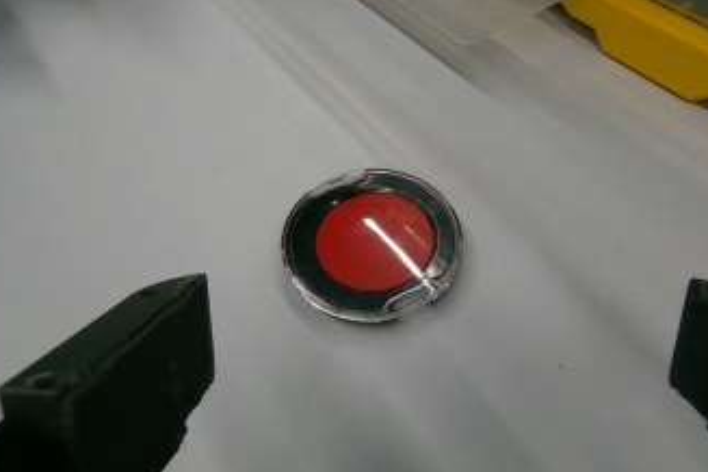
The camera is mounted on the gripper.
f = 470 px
- Quick check: width of the round red compact (inches)?
- 2.4 inches.
- Can you tell me which is farther away, the round red compact or the yellow organizer?
- The yellow organizer.
